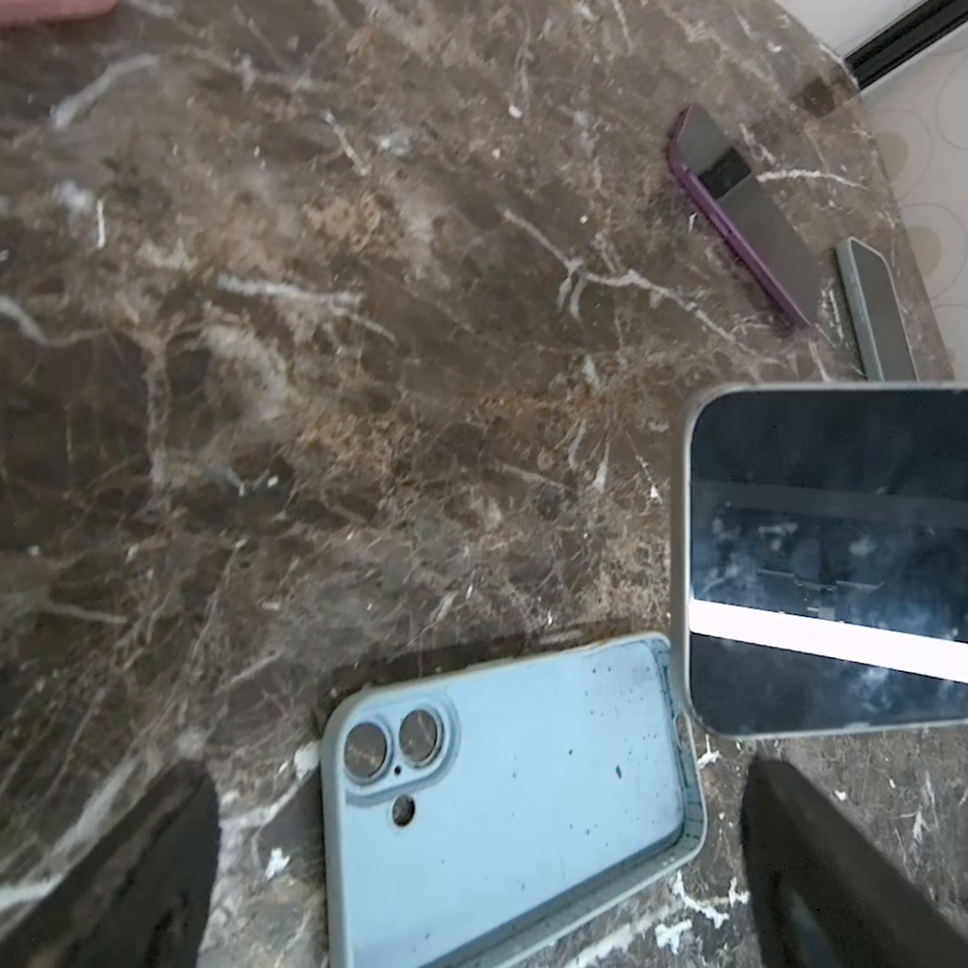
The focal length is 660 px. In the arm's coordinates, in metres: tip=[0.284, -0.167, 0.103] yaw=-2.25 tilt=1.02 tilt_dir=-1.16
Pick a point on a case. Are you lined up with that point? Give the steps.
Case: at (517, 816)
Spot straight below the gripper: (241, 772)
Offset right in the picture ≈ 0.089 m
Offset up in the picture ≈ -0.016 m
Picture right, in the arm's axes = (cos(yaw), sin(yaw)) = (cos(-2.25), sin(-2.25)) = (-0.628, -0.778)
Picture up, in the arm's axes = (-sin(yaw), cos(yaw)) = (0.778, -0.628)
Move = offset right × picture right + offset up × picture up = 0.089 × (-0.628, -0.778) + (-0.016) × (0.778, -0.628) = (-0.068, -0.059) m
New position = tip + move = (0.284, -0.167) + (-0.068, -0.059) = (0.216, -0.226) m
Length of the move = √((-0.068)² + (-0.059)²) = 0.090 m
Lined up (within 0.02 m)? 0.090 ≥ 0.02, so no
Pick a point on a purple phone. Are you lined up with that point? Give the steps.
Purple phone: at (747, 223)
Spot straight below the gripper: (241, 772)
Offset right in the picture ≈ 0.274 m
Offset up in the picture ≈ 0.275 m
Picture right, in the arm's axes = (cos(yaw), sin(yaw)) = (cos(-2.25), sin(-2.25)) = (-0.628, -0.778)
Picture up, in the arm's axes = (-sin(yaw), cos(yaw)) = (0.778, -0.628)
Move = offset right × picture right + offset up × picture up = 0.274 × (-0.628, -0.778) + 0.275 × (0.778, -0.628) = (0.042, -0.386) m
New position = tip + move = (0.284, -0.167) + (0.042, -0.386) = (0.326, -0.553) m
Length of the move = √(0.042² + (-0.386)²) = 0.388 m
Lined up (within 0.02 m)? 0.388 ≥ 0.02, so no
